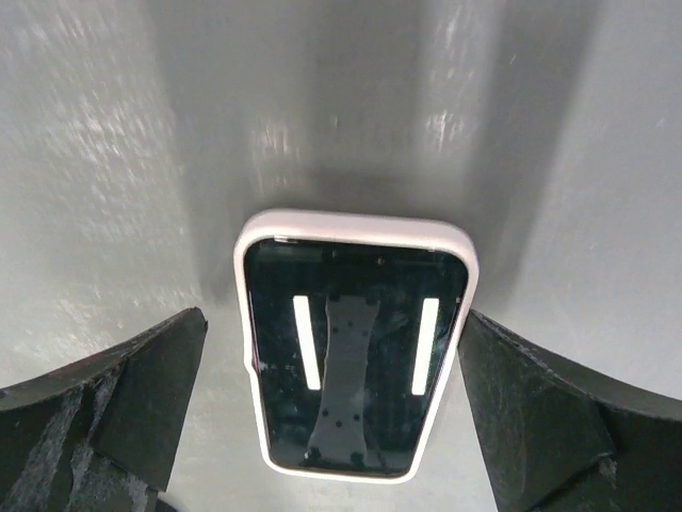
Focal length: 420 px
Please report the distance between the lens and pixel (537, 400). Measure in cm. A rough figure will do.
9

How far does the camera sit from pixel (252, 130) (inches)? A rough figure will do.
5

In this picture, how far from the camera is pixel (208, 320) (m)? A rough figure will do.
0.16

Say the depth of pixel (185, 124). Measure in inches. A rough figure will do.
5

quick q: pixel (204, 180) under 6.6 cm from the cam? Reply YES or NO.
NO

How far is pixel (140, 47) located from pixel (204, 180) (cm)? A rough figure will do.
4

